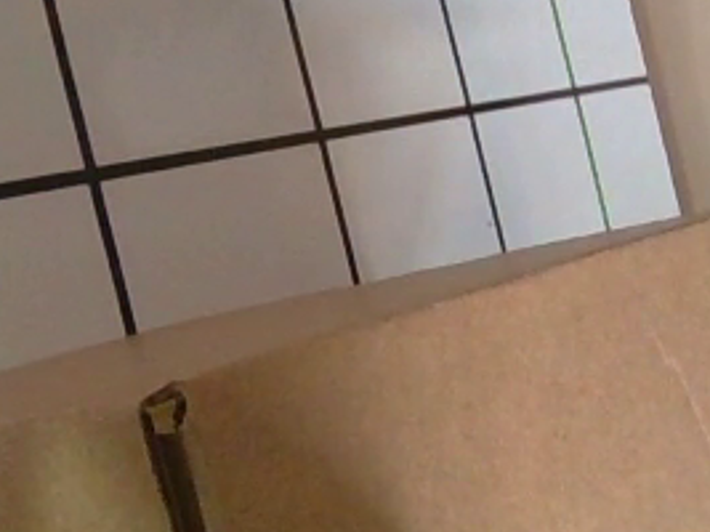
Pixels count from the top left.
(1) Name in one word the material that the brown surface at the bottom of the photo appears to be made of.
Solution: Cardboard
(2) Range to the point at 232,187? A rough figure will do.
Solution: About 12 inches
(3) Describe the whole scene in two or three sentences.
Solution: A pale, flat panel crossed by dark lines and one thin green line fills the upper part of the view. Below it is a brown cardboard surface with a dark, narrow slot or fold near the lower left. The view is tilted and slightly blurry.
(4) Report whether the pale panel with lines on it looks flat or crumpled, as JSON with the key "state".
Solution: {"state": "flat"}
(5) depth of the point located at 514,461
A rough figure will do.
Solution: About 4 inches
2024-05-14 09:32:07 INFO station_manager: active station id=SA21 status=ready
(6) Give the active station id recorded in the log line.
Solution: The active station id is SA21.
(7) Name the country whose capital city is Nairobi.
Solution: Nairobi is the capital of Kenya.
